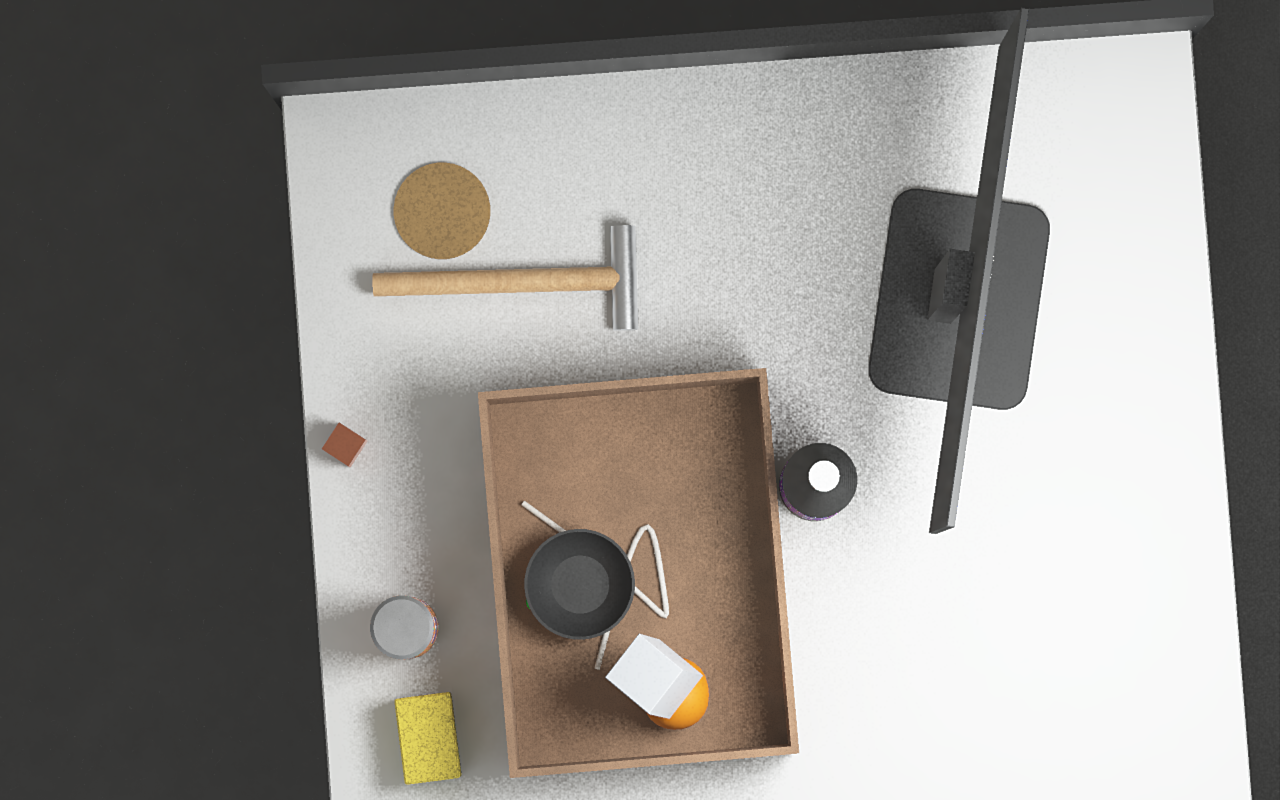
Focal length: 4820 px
Looking at this photo, what's the depth of the bottle at x=818, y=482?
(1) 4.81 metres (2) 10.06 metres
1
If I'm looking through this camera, how far away is the box at x=654, y=676?
(1) 2.31 metres (2) 4.95 metres
2
distance camera the spot at pixel x=947, y=402
(1) 4.97 metres (2) 9.43 metres (3) 33.96 metres (4) 17.90 metres
1
Would you say the bowl at x=579, y=584 lies more than 2.1 metres from where the camera is?
(1) Yes (2) No
1
I'm wondering how far the box at x=654, y=676 is from the bottle at x=818, y=482.
(1) 0.57 metres (2) 0.29 metres
2
How far does the spot at pixel x=992, y=41 lie from the point of view of this shot?
(1) 5.10 metres (2) 3.24 metres (3) 1.31 metres (4) 2.06 metres
1
